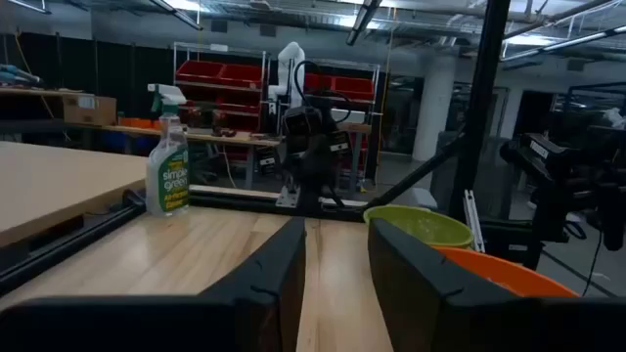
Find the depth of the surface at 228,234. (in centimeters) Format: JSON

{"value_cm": 63.4}

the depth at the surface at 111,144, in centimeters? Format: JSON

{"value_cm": 337.1}

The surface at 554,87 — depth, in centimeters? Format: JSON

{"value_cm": 484.1}

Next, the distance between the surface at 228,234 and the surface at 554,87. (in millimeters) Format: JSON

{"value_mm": 5912}

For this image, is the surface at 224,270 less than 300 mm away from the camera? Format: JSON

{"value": false}

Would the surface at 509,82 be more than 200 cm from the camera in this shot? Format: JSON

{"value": true}

